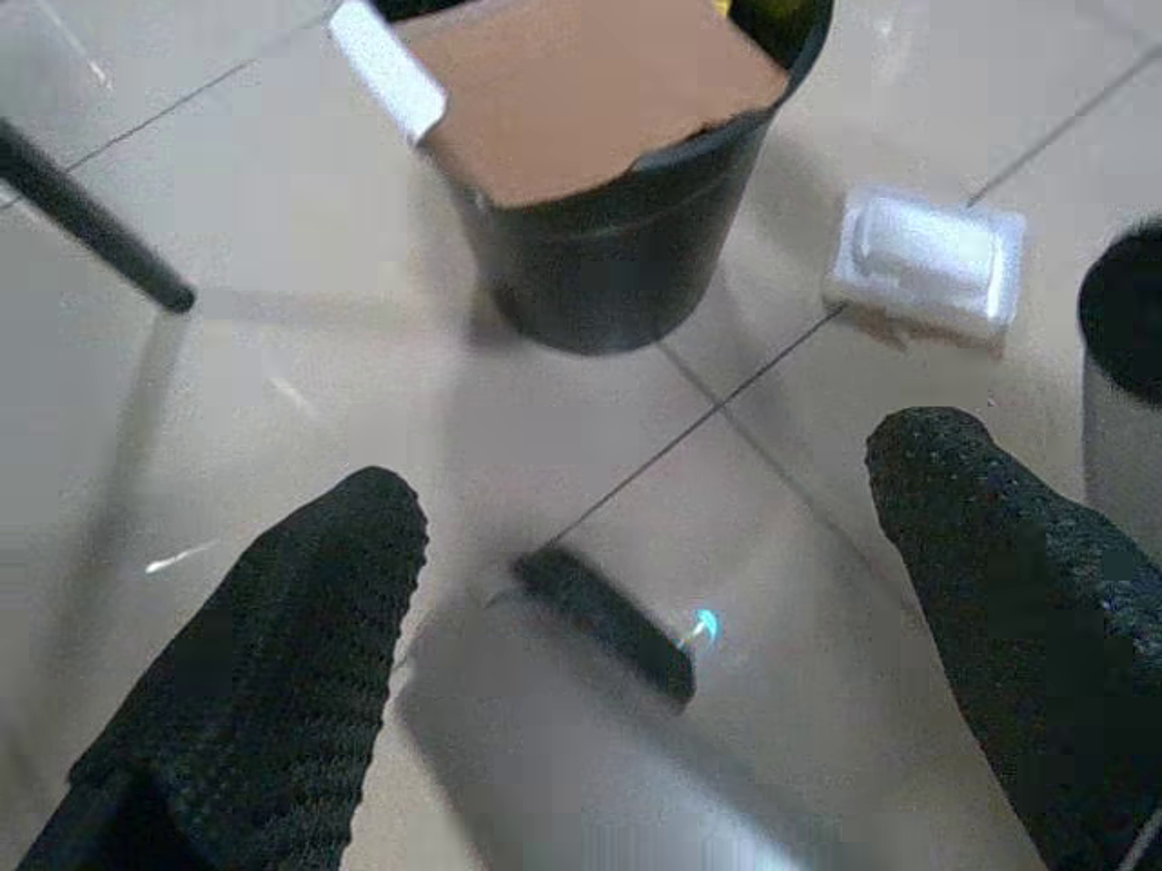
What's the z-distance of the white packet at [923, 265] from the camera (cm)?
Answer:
59.6 cm
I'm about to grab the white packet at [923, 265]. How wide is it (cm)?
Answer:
10.4 cm
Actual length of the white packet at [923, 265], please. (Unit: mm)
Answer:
147 mm
